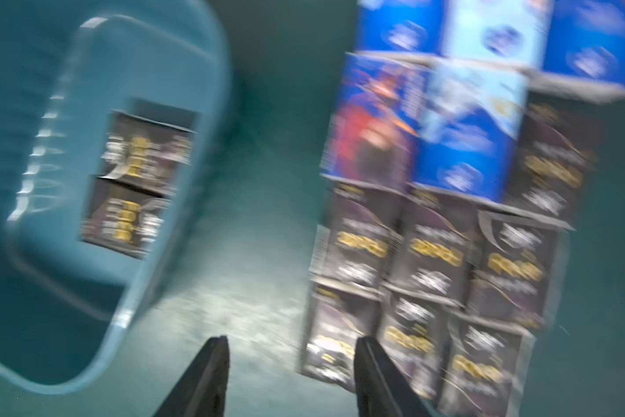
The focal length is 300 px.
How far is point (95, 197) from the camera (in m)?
0.23
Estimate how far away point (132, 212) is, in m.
0.22
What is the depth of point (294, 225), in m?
0.23
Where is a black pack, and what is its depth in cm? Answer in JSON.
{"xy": [516, 276], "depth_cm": 18.9}
